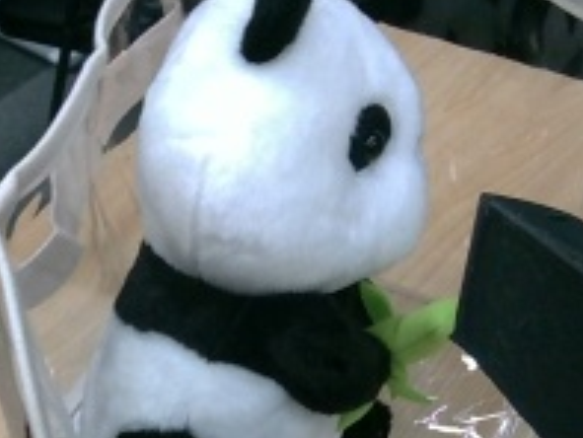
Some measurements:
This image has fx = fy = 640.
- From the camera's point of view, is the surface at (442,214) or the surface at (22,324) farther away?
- The surface at (442,214).
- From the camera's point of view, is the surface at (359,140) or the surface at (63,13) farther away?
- The surface at (63,13).
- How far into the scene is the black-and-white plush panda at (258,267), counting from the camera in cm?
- 20.5cm.
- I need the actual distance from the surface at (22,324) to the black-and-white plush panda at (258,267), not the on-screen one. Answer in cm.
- 8.1cm.
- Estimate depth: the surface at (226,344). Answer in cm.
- 21.1cm.
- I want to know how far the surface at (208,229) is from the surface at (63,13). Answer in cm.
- 107.5cm.
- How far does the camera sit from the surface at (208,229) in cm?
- 19.9cm.
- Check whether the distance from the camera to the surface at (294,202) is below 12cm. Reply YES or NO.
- NO.
